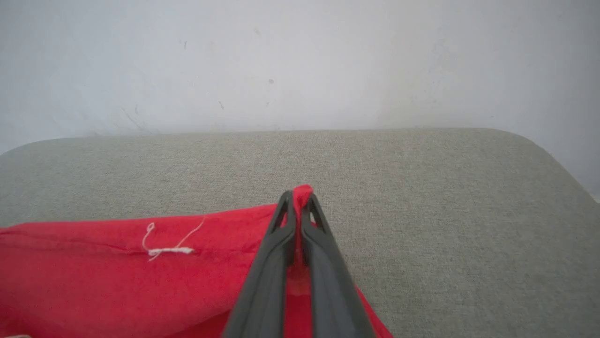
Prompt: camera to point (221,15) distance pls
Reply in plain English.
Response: Around 39.0 centimeters.

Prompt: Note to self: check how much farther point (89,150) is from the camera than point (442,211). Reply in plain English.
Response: Around 17.6 centimeters, I think.

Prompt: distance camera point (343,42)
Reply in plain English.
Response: Somewhere near 39.3 centimeters.

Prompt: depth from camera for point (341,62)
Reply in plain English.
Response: Point (341,62) sits about 41.7 centimeters away.

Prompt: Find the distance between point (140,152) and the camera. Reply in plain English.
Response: 38.5 centimeters or so.

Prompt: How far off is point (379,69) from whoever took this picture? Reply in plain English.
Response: Roughly 41.5 centimeters.

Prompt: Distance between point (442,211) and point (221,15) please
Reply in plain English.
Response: They're about 44.3 centimeters apart.

